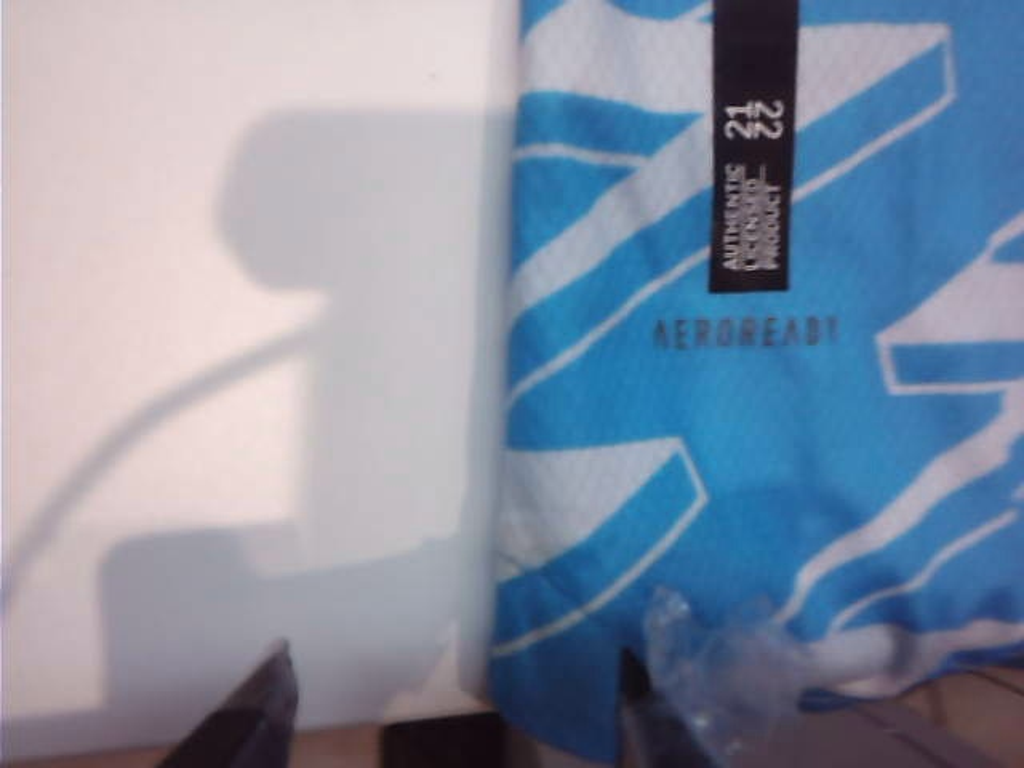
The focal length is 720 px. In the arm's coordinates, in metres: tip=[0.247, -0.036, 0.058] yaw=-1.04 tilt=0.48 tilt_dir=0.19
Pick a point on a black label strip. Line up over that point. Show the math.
Black label strip: pixel (752, 143)
Where the gripper would land: (439, 588)
Gap right in the picture ≈ 0.052 m
Gap up in the picture ≈ 0.079 m
Picture right, in the arm's axes = (cos(yaw), sin(yaw)) = (cos(-1.04), sin(-1.04)) = (0.506, -0.862)
Picture up, in the arm's axes = (-sin(yaw), cos(yaw)) = (0.862, 0.506)
Move = gap right × picture right + gap up × picture up = 0.052 × (0.506, -0.862) + 0.079 × (0.862, 0.506) = (0.094, -0.005) m
Goal = tip + move = (0.247, -0.036) + (0.094, -0.005) = (0.341, -0.041) m
Length of the move = √(0.094² + (-0.005)²) = 0.094 m
Lined up before the move (within 0.02 m)? 0.094 ≥ 0.02, so no
